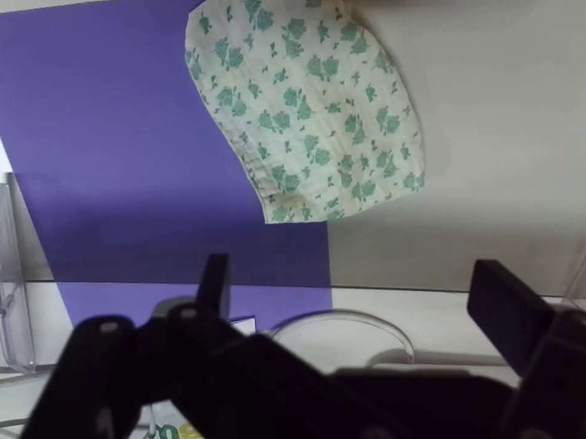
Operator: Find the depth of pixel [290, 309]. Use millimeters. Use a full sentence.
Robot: Pixel [290, 309] has a depth from the camera of 475 mm.
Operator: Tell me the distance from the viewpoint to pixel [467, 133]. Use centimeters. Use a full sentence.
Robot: The z-distance from the camera to pixel [467, 133] is 43.7 cm.
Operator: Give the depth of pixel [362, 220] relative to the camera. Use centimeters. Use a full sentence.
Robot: Seen from the camera, pixel [362, 220] lies at a depth of 45.0 cm.
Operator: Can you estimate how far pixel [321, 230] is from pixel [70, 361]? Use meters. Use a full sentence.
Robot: As the crow flies, pixel [70, 361] to pixel [321, 230] is 0.360 m.
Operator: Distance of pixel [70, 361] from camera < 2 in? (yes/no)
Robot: no
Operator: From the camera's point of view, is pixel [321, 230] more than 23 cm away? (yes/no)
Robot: yes
